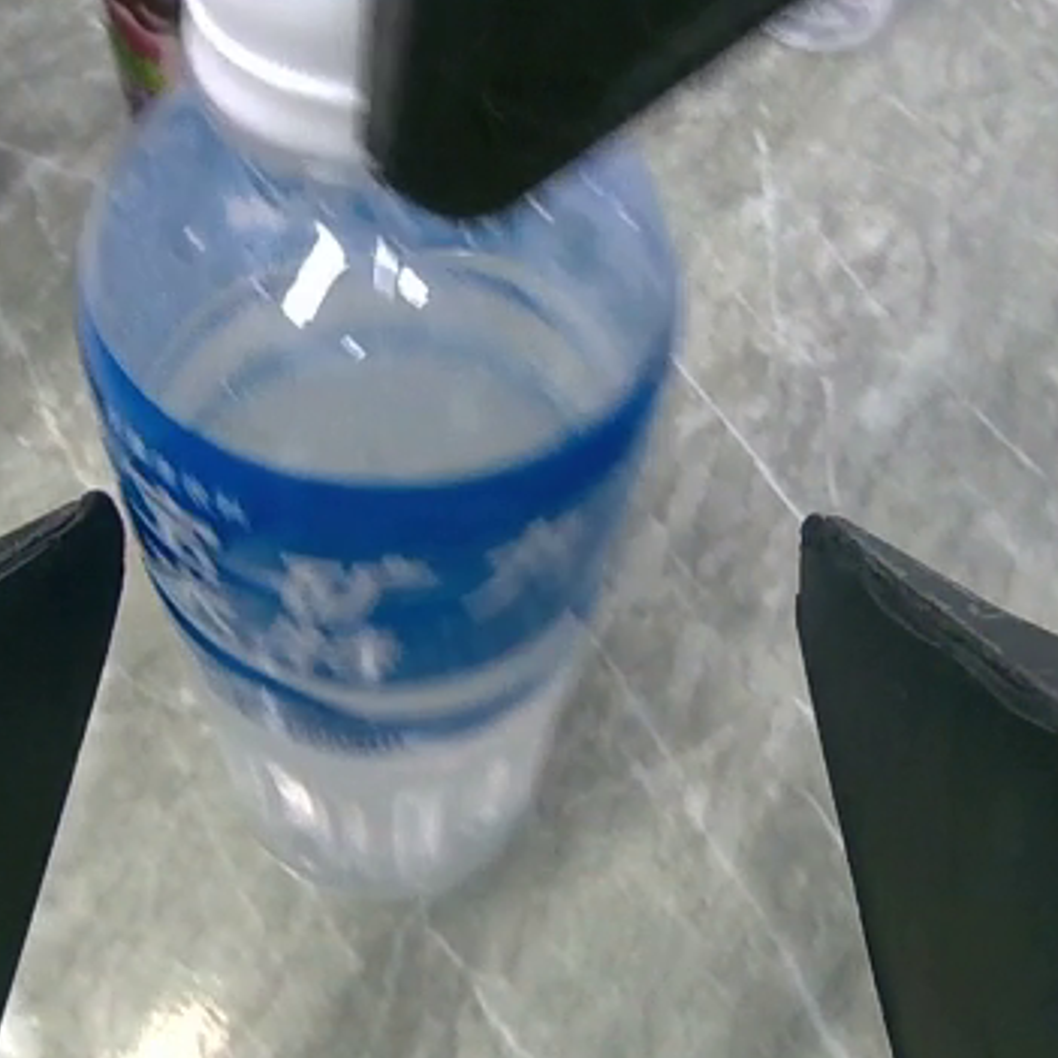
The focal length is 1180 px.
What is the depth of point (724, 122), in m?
0.441
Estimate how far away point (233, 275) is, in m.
0.101
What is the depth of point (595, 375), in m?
0.112
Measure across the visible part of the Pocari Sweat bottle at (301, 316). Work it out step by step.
Real size ≈ 5.9 cm
Opposite edges: (95, 385), (653, 199)
Apparent size = √((653 - 95)² + (385 - 199)²) = 588 px
